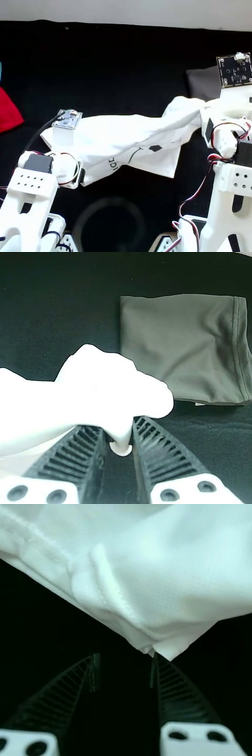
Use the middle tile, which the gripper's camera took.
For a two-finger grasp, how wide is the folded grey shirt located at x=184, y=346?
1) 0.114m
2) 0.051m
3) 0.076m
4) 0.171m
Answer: 4
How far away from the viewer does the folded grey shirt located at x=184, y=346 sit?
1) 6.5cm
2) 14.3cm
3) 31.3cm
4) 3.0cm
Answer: 3
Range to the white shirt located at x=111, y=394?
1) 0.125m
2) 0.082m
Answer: 1
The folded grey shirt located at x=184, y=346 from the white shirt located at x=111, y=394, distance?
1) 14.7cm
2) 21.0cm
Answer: 2
